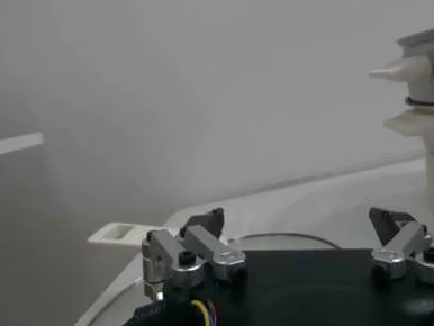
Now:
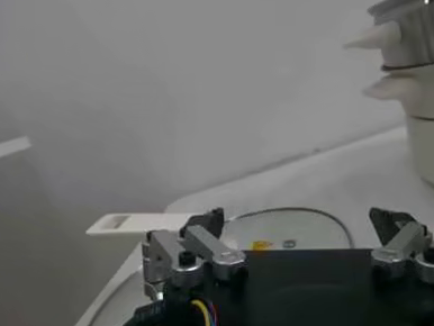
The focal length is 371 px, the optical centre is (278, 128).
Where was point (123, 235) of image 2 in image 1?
[124, 246]
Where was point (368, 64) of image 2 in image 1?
[392, 96]
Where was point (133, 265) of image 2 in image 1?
[130, 276]
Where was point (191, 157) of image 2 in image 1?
[201, 170]
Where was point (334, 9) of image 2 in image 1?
[359, 35]
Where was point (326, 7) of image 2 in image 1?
[351, 32]
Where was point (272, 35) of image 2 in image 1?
[294, 55]
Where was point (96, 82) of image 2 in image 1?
[114, 86]
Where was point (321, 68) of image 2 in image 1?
[340, 92]
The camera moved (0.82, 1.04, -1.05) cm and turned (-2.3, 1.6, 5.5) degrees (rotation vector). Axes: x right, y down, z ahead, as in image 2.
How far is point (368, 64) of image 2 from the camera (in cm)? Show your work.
In image 1: (392, 96)
Lens distortion: small
With the camera's turn undone = (392, 96) rotated by (2.3, -1.6, -5.5) degrees = (377, 71)
Parallax in x = 377 − 368 = 9 px, too small to triangulate
Estimated depth ≈ 72.9 cm
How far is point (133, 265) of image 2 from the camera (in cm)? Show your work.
In image 1: (130, 276)
Lens distortion: small
With the camera's turn undone = (130, 276) rotated by (2.3, -1.6, -5.5) degrees = (134, 274)
Parallax in y = 274 − 265 = 9 px, too small to triangulate
Estimated depth ≈ 51.8 cm
